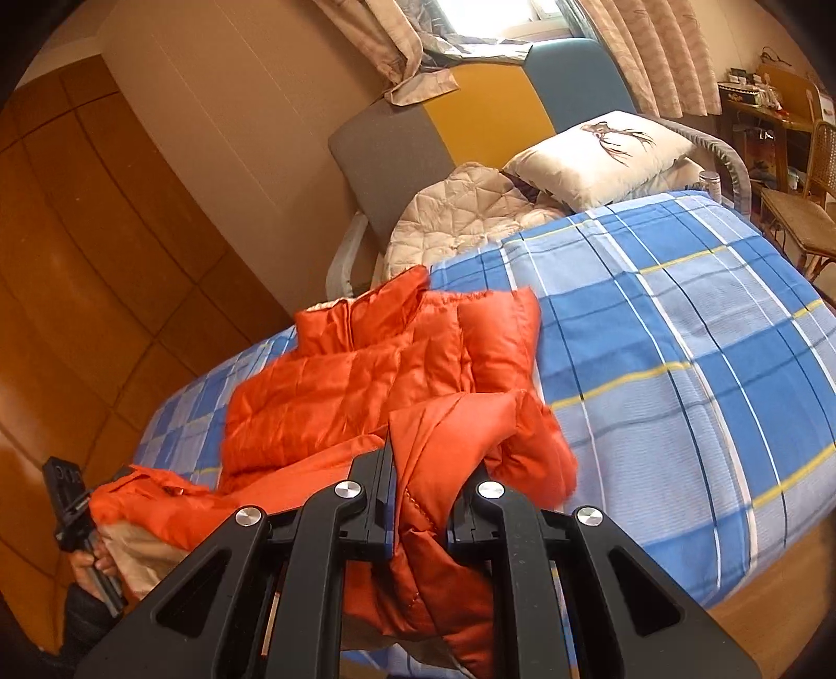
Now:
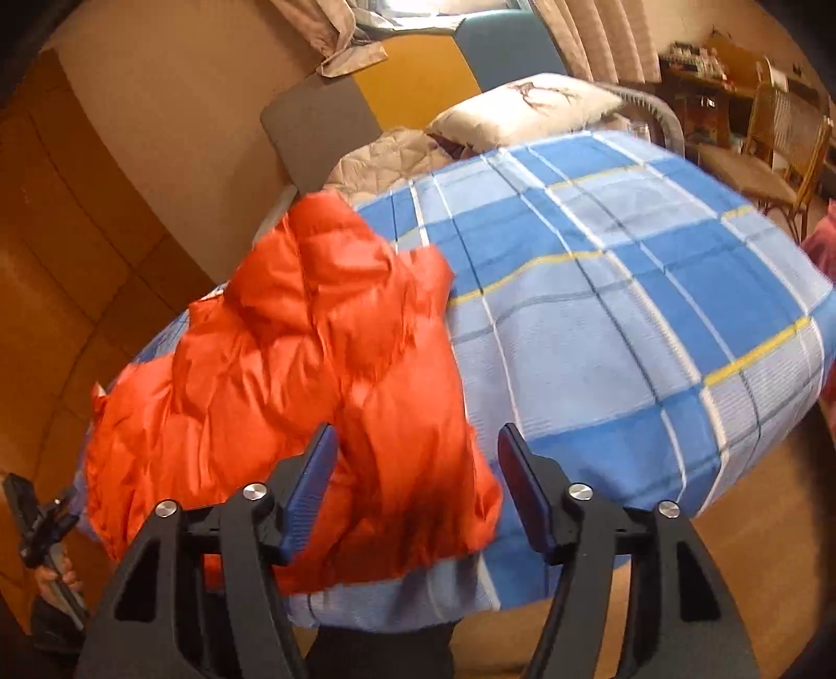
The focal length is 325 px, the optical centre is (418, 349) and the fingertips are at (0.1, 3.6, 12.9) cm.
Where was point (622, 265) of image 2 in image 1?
[706, 379]
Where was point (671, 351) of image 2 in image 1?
[733, 475]
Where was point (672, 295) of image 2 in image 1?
[743, 414]
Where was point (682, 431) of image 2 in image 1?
[726, 545]
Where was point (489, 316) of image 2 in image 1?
[588, 426]
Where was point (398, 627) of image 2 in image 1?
out of view
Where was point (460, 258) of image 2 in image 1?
[560, 352]
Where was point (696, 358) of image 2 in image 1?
[750, 481]
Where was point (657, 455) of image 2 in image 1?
[703, 564]
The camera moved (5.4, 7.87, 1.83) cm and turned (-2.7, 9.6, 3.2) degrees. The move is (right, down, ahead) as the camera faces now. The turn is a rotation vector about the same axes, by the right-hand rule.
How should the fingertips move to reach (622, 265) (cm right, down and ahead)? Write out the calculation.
Same point in image 1: (706, 379)
Lens distortion: too large to triangulate
Depth by eye ≈ 24.1 cm
Right of the camera ≈ 18.3 cm
Down from the camera ≈ -7.5 cm
Offset = (right, down, depth) − fingertips = (18.3, -7.5, 24.1) − (0.1, 3.6, 12.9) = (18.2, -11.1, 11.2) cm
Would the fingertips close on that exact spot? no
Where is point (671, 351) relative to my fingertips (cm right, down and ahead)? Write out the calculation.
Same point in image 1: (733, 475)
Lens distortion: too large to triangulate
Depth by eye ≈ 17.8 cm
Right of the camera ≈ 18.0 cm
Down from the camera ≈ 0.2 cm
Offset = (right, down, depth) − fingertips = (18.0, 0.2, 17.8) − (0.1, 3.6, 12.9) = (17.9, -3.4, 4.9) cm
Would the fingertips close on that exact spot? no
